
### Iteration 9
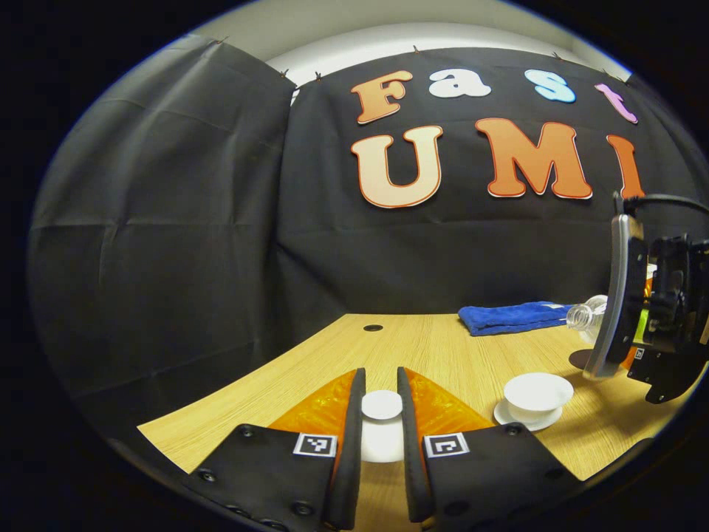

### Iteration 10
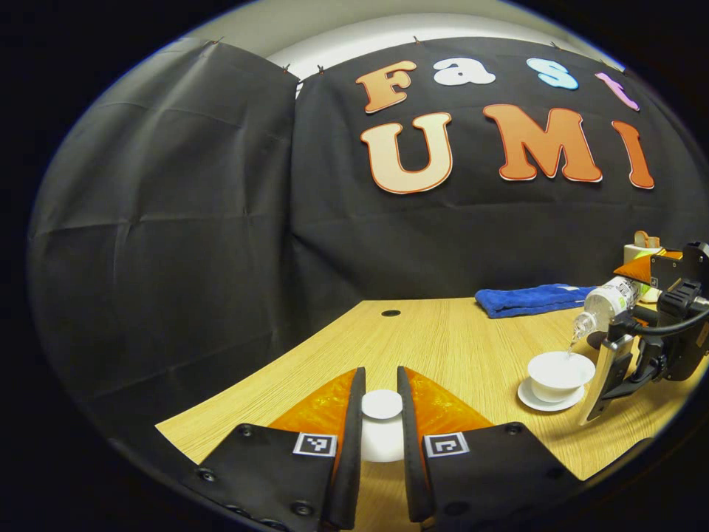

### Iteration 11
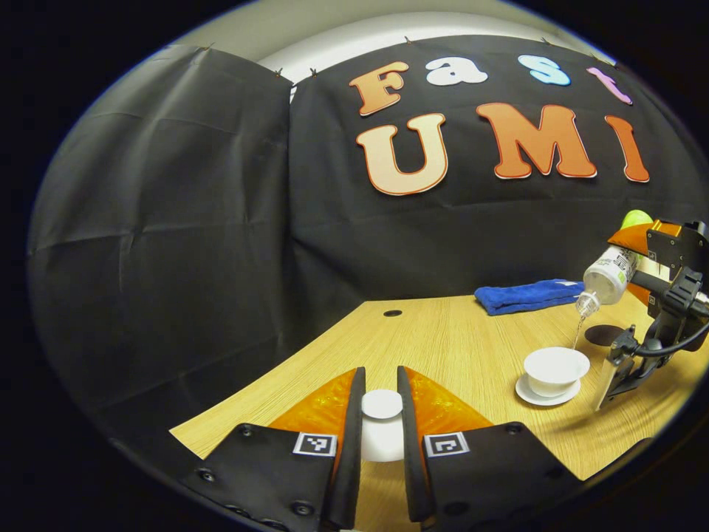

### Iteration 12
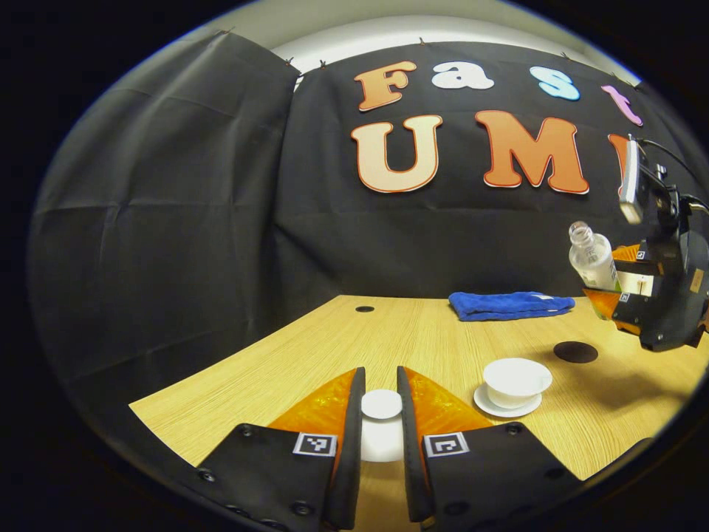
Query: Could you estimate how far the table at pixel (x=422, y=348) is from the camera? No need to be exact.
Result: The z-distance from the camera to the table at pixel (x=422, y=348) is 0.43 meters.
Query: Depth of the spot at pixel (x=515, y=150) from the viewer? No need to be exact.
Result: As far as I can tell, the spot at pixel (x=515, y=150) is 0.52 meters from the camera.
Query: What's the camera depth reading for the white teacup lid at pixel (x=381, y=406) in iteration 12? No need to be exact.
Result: The white teacup lid at pixel (x=381, y=406) in iteration 12 lies at roughly 0.10 meters from the camera.
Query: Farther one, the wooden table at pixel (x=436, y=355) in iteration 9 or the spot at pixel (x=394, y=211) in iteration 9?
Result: Of the wooden table at pixel (x=436, y=355) in iteration 9 and the spot at pixel (x=394, y=211) in iteration 9, the more distant from the viewpoint is the spot at pixel (x=394, y=211) in iteration 9.
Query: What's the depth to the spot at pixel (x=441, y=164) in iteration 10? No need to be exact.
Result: The spot at pixel (x=441, y=164) in iteration 10 is at a depth of 0.64 meters.
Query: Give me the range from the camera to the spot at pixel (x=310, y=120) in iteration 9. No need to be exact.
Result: In camera coordinates, the spot at pixel (x=310, y=120) in iteration 9 has a depth of 0.85 meters.
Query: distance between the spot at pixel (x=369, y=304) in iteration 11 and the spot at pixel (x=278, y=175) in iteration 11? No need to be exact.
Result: Taking depth into account, the spot at pixel (x=369, y=304) in iteration 11 and the spot at pixel (x=278, y=175) in iteration 11 are 0.64 meters apart.
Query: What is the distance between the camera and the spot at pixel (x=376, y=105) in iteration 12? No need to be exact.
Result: The camera depth at the spot at pixel (x=376, y=105) in iteration 12 is 0.70 meters.
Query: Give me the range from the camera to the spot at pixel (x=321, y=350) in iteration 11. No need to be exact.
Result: The spot at pixel (x=321, y=350) in iteration 11 lies at roughly 0.48 meters from the camera.
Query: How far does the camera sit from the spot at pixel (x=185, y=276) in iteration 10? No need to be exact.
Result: The spot at pixel (x=185, y=276) in iteration 10 sits 0.48 meters from the camera.
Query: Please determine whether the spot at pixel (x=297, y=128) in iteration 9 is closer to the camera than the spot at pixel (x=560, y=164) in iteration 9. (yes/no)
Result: No.
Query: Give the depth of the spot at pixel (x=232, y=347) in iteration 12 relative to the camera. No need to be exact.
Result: The spot at pixel (x=232, y=347) in iteration 12 is at a depth of 0.60 meters.
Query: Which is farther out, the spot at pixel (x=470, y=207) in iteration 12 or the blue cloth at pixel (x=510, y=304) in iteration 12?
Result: Of the spot at pixel (x=470, y=207) in iteration 12 and the blue cloth at pixel (x=510, y=304) in iteration 12, the more distant from the viewpoint is the spot at pixel (x=470, y=207) in iteration 12.
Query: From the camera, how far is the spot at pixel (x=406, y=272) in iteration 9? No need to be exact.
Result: From where the picture was taken, the spot at pixel (x=406, y=272) in iteration 9 is about 0.73 meters away.
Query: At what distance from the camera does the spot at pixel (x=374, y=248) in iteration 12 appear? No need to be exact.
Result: From the lens, the spot at pixel (x=374, y=248) in iteration 12 is about 0.79 meters away.
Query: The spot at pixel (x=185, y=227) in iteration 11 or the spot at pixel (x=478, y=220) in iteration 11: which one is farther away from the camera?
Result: Seen from the camera, of the spot at pixel (x=185, y=227) in iteration 11 and the spot at pixel (x=478, y=220) in iteration 11 the further one is the spot at pixel (x=478, y=220) in iteration 11.
